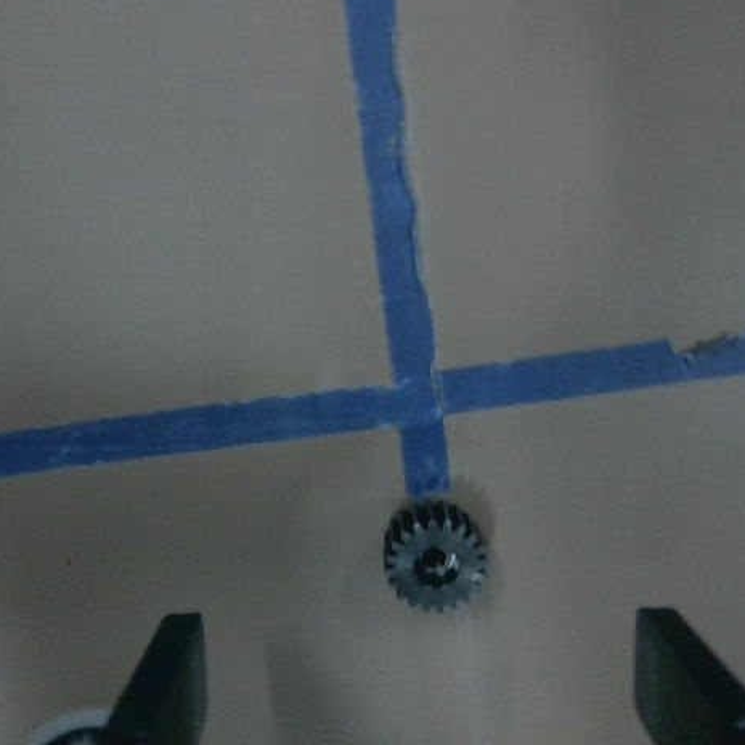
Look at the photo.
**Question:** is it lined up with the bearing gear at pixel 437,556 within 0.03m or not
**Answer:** Yep

